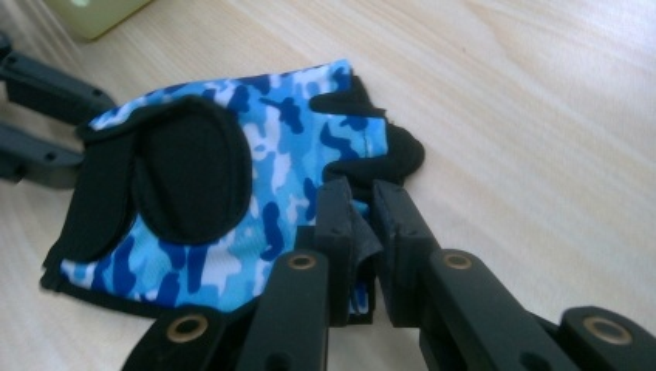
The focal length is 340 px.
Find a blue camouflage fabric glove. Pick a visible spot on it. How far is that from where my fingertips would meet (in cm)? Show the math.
Where the fingertips would meet: pixel (353, 205), depth ≈ 11.2 cm
Blue camouflage fabric glove: pixel (212, 156), depth ≈ 11.7 cm
Forward = object depth − fingertip depth = 11.7 − 11.2 = 0.5 cm
Right of the fingertips ≈ -4.9 cm
Down from the fingertips ≈ -1.6 cm
Distance = √(forward² + right² + down²) = √(0.5² + (-4.9)² + (-1.6)²) = 5.2 cm
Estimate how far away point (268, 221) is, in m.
0.106
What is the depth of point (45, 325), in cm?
12.7
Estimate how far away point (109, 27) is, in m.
0.189
